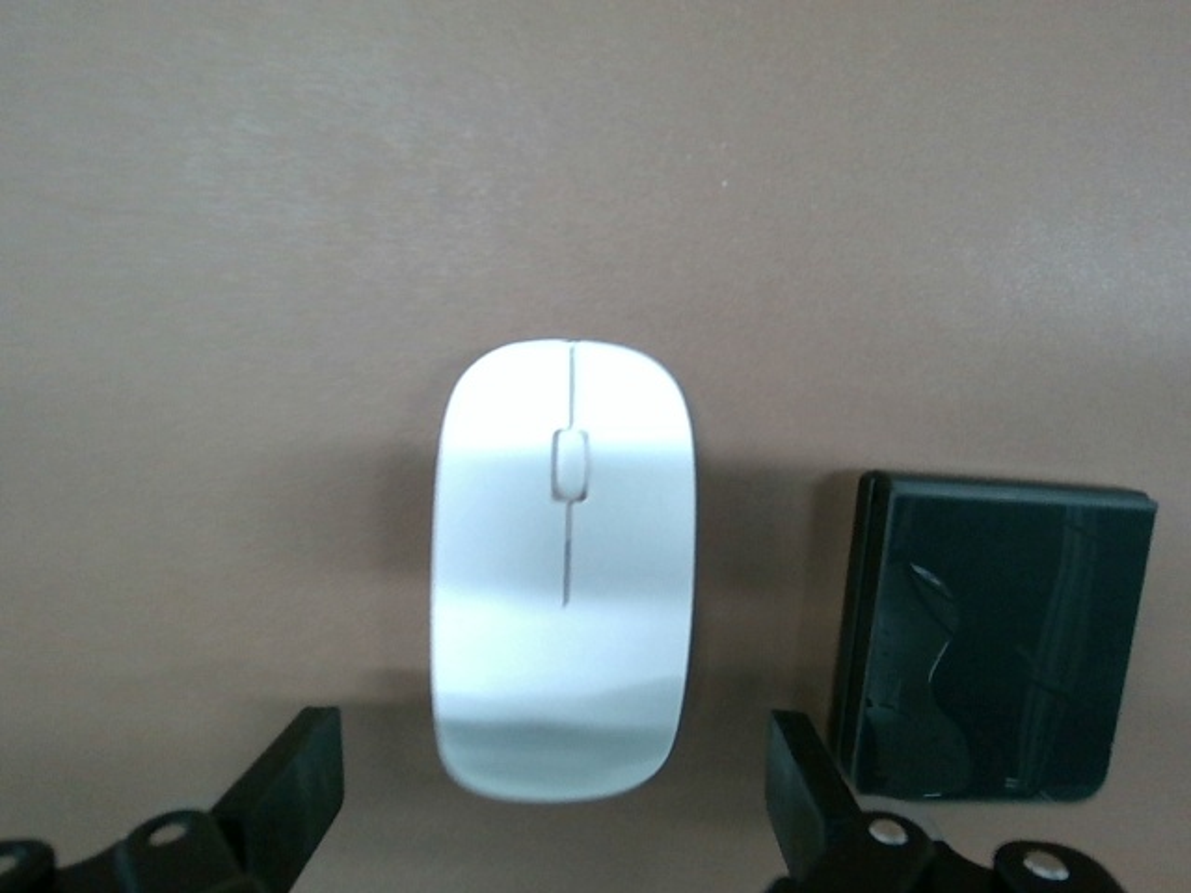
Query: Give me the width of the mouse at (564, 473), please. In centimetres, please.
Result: 5.9cm
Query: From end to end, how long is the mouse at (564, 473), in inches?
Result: Roughly 4.3in.
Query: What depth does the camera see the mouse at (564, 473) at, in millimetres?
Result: That's 161mm.
